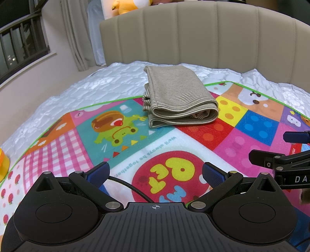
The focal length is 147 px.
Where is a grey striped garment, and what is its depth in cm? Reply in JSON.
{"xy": [179, 98], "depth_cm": 31.7}
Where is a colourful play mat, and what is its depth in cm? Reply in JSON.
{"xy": [135, 151], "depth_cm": 27.5}
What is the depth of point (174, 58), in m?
0.644
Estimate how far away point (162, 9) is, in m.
0.516
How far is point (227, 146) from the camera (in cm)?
25.9
